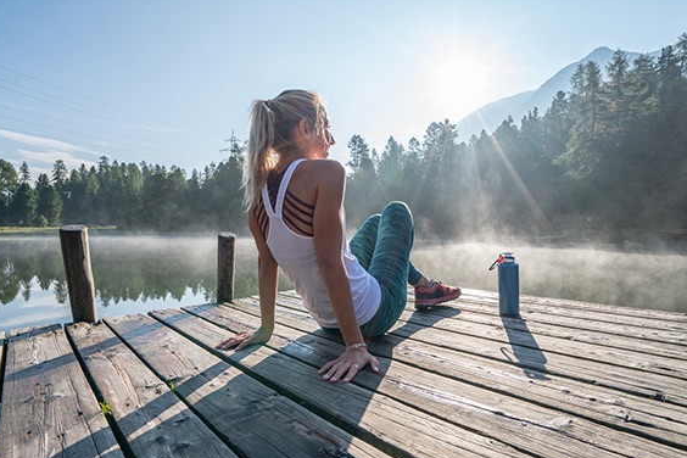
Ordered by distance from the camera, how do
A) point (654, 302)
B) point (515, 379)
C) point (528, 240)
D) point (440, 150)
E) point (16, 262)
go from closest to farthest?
point (515, 379)
point (654, 302)
point (16, 262)
point (528, 240)
point (440, 150)

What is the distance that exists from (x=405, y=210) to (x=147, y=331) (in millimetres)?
1889

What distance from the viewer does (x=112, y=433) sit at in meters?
1.32

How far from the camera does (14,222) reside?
47.7 m

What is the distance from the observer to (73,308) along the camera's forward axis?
9.96 feet

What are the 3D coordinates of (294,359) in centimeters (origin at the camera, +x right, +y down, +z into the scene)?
(-24, 65, 196)

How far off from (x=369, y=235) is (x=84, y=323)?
224cm

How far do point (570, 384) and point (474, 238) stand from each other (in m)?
31.7

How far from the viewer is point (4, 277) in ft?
50.7

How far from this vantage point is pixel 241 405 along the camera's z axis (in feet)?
4.85

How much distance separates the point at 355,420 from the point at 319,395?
0.84 feet

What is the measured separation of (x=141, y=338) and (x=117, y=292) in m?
11.7

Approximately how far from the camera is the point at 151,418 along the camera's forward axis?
140cm

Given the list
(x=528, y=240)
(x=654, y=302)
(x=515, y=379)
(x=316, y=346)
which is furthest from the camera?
(x=528, y=240)

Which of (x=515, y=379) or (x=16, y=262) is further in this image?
(x=16, y=262)

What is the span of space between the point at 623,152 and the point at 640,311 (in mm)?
31320

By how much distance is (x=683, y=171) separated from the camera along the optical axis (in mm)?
26516

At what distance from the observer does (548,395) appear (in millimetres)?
1492

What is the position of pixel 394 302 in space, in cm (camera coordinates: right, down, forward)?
(28, 41, 219)

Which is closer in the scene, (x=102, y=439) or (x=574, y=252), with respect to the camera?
(x=102, y=439)

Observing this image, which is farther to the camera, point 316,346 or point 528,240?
point 528,240

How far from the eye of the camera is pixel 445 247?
79.9 ft

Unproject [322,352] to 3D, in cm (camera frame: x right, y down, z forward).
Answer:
(-11, 65, 208)
